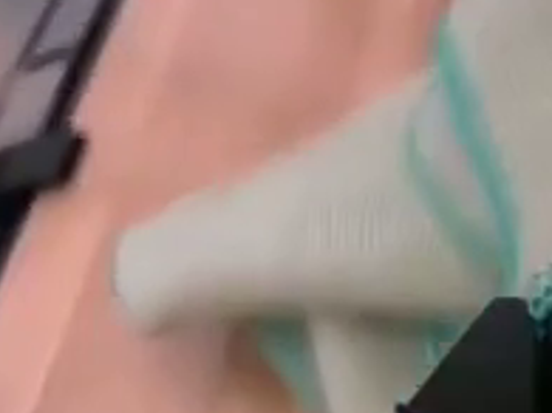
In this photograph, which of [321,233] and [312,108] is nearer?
[321,233]

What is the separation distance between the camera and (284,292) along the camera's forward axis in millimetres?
205

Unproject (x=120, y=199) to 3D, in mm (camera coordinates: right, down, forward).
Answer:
(-51, -3, 328)

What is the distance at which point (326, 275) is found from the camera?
0.642 ft

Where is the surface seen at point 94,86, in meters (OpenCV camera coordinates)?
(-0.071, -0.049, 0.389)

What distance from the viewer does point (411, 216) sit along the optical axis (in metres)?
0.183

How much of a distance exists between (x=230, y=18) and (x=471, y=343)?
28.4 centimetres

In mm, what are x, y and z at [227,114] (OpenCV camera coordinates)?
(-15, -31, 320)

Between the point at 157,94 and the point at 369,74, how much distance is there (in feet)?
0.327

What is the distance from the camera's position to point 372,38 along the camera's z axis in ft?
0.975

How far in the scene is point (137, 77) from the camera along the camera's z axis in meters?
0.371

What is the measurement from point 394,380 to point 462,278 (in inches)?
1.12

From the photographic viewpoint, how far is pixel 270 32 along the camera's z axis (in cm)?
33.5

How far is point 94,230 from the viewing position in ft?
1.066

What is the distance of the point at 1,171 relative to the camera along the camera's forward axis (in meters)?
0.370

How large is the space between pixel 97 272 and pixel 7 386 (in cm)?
4.3

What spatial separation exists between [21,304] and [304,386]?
0.450ft

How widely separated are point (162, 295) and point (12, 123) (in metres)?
0.198

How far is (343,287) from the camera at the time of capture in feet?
0.630
